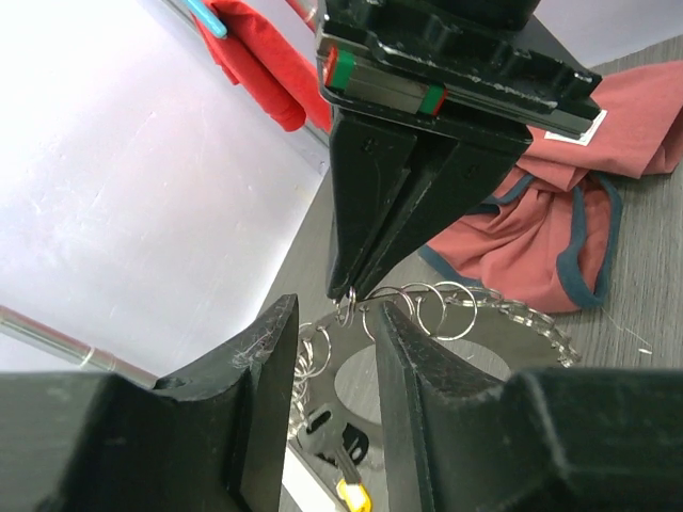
Estimate the camera's range to the spot at (392,117). Tell me briefly.
Answer:
Roughly 10.2 cm.
How far away does the spot at (257,228) sit from the point where this was shot? Tell me briefly.
Answer:
Looks like 81.3 cm.
How far is the spot at (268,340) from the spot at (257,228)? Tell me briefly.
Answer:
Roughly 73.0 cm in a straight line.
How far away from the viewer does the spot at (296,154) sit? Answer in a sentence.
Answer:
The spot at (296,154) sits about 87.8 cm away.
Find the distance between the spot at (268,340) and the camera. Tell me briefly.
Answer:
10.2 cm, roughly.
From this vantage point, how far off is the spot at (251,89)? Tell me briefly.
Answer:
40.5 cm.
